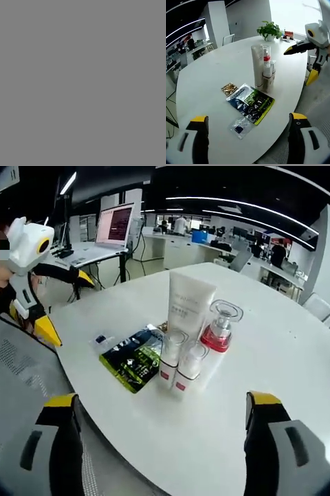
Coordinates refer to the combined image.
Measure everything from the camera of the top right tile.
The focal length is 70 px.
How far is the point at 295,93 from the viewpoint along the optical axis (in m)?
0.259

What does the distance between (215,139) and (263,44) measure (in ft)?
3.210

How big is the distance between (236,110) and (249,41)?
1101mm

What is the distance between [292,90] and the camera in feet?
0.888

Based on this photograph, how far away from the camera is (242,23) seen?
2309 mm

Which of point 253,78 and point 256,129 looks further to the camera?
point 253,78

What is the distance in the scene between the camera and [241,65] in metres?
0.472

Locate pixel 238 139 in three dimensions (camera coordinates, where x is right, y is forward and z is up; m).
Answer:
(-0.027, 0.166, -0.175)

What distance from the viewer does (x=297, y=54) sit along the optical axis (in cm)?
55.6

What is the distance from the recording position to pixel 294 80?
1.030ft

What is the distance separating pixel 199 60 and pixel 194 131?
33.70 inches

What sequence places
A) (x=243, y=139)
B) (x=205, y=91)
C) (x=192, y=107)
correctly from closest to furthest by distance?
(x=243, y=139)
(x=192, y=107)
(x=205, y=91)

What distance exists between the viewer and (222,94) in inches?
12.07

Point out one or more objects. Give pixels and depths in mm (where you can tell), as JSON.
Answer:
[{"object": "white bench", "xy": [214, 78], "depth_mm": 401}, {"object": "small clear packet", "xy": [241, 126]}, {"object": "clear red-collared bottle", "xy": [267, 61]}, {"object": "green-and-black sachet", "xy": [251, 102], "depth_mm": 259}, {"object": "tall white tube", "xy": [256, 65], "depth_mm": 210}, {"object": "gold packet", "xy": [228, 88], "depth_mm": 326}]

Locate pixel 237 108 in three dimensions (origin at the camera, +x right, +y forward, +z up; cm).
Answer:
(-3.9, 24.8, -9.6)

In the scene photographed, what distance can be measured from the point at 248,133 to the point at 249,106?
0.098 m

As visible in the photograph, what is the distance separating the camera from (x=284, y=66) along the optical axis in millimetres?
411

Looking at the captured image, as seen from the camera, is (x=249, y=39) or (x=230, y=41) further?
(x=230, y=41)
